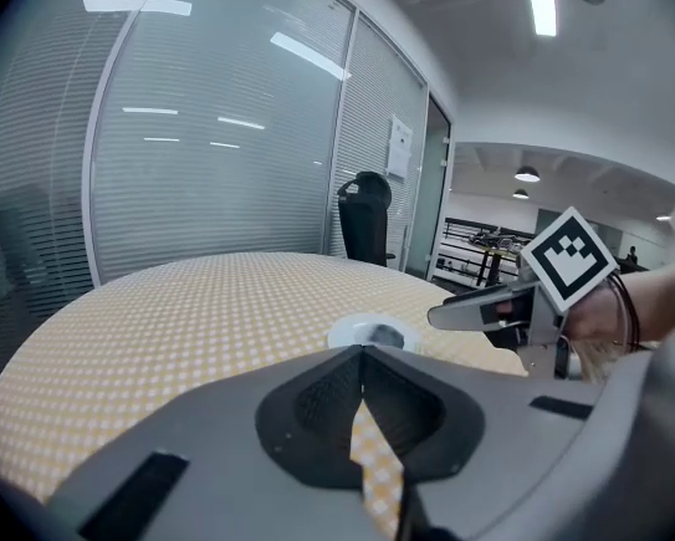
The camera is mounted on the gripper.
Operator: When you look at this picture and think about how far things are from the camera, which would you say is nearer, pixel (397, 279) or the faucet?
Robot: I can't spot any faucet.
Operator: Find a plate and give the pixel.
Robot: (351, 335)
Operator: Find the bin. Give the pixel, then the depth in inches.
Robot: I don't see the bin anywhere in the frame.
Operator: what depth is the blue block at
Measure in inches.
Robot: I can't find the blue block in this picture.
